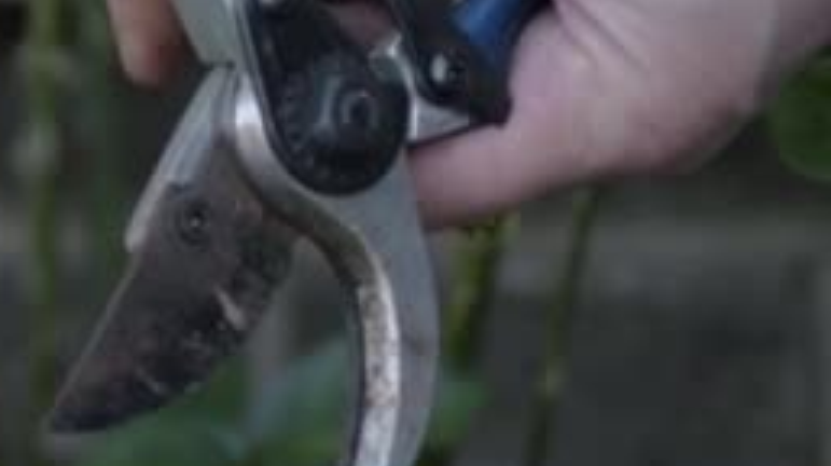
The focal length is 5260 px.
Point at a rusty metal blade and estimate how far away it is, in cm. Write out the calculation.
Pixel: (179, 286)
Edges: (101, 428), (227, 88)
Size in pixels = √((227 − 101)² + (428 − 88)²) = 363 px
Physical size ≈ 6.4 cm
Distance from the camera = focal length × physical size ÷ size in pixels = 5260 × 6.4 ÷ 363 = 92.7 cm
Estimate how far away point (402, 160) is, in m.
0.930
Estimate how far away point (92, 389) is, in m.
0.941
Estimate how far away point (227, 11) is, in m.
0.905
